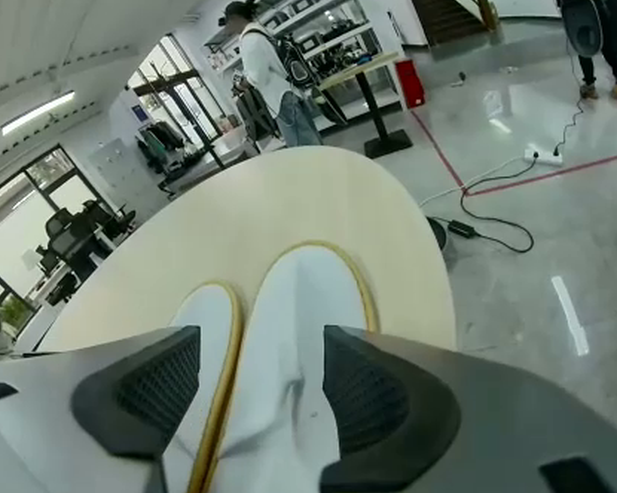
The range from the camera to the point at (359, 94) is 3.44 m.
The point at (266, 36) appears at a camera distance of 1.23 m.
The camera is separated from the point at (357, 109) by 2.84 m.
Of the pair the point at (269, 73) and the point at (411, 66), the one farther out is the point at (411, 66).
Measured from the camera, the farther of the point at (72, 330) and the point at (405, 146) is the point at (405, 146).
